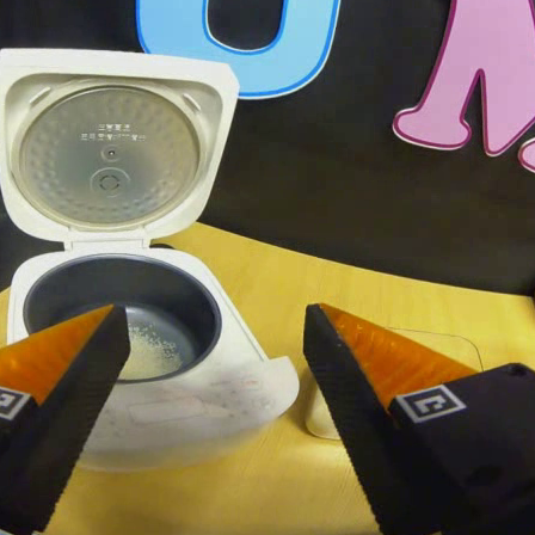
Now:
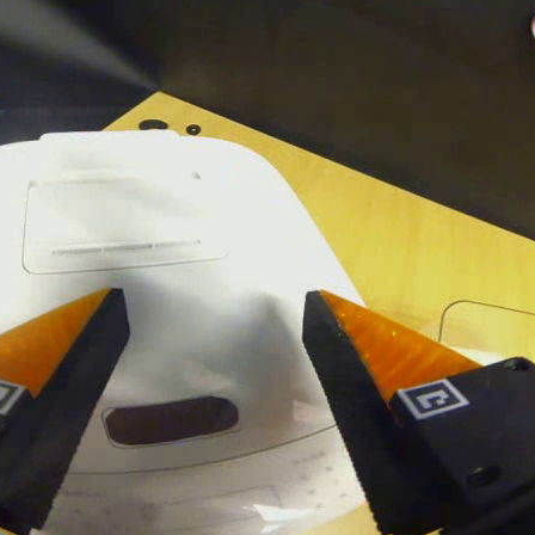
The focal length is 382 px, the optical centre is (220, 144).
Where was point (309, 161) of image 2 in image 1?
[252, 246]
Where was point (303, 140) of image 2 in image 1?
[247, 230]
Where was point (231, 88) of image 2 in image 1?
hidden
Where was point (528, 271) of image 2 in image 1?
[458, 313]
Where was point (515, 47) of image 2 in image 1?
[388, 144]
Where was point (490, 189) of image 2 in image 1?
[404, 251]
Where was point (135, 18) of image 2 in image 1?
hidden
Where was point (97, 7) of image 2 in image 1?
hidden
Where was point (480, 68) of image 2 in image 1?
[364, 163]
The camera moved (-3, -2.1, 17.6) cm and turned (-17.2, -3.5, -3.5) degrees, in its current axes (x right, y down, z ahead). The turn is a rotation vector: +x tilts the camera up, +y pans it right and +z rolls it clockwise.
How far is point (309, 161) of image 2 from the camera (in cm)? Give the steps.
Same point in image 1: (252, 246)
Lens distortion: too large to triangulate
Depth ≈ 58.1 cm
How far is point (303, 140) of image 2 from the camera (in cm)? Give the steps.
Same point in image 1: (247, 230)
Lens distortion: too large to triangulate
Depth ≈ 54.4 cm
